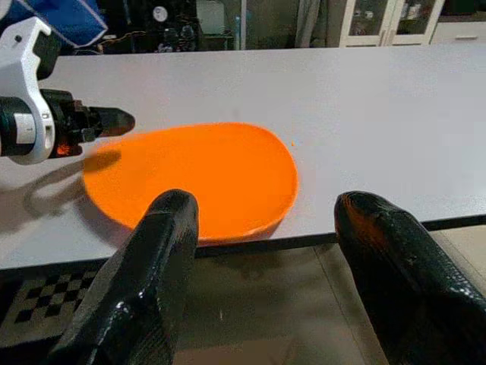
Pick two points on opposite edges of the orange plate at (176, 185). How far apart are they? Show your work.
Actual size ~ 21.5 cm
Edges: (85, 193), (297, 176)
Apparent size = sqrt((297 - 85)**2 + (193 - 176)**2) = 213 px
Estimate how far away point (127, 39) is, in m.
1.05
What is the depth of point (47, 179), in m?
0.34
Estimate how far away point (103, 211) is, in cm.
28.6
